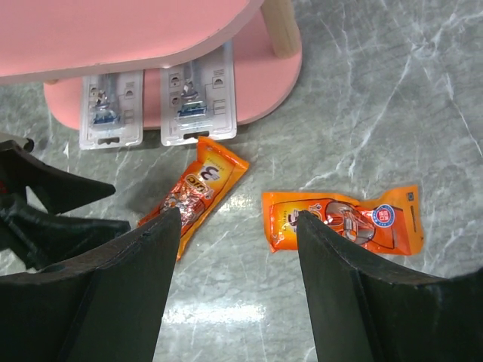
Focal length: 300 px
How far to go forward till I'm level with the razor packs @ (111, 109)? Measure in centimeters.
25.1 centimeters.
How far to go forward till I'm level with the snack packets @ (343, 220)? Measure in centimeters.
9.6 centimeters.
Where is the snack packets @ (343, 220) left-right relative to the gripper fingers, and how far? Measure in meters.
Right 0.112 meters.
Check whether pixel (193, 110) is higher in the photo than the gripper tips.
Yes.
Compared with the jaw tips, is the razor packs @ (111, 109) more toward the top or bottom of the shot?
Top.
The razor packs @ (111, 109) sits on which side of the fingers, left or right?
Left.
